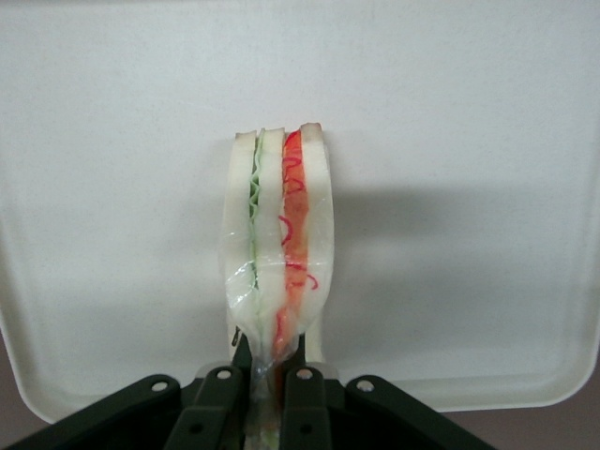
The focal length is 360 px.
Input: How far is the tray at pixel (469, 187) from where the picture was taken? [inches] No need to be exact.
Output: approx. 9 inches
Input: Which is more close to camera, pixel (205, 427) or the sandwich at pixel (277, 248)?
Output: pixel (205, 427)
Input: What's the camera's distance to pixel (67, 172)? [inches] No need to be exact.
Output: approx. 8 inches
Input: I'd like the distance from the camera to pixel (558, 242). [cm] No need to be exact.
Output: approx. 23 centimeters
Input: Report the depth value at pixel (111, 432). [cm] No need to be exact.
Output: approx. 9 centimeters
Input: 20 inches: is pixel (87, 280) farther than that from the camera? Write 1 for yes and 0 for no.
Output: 0
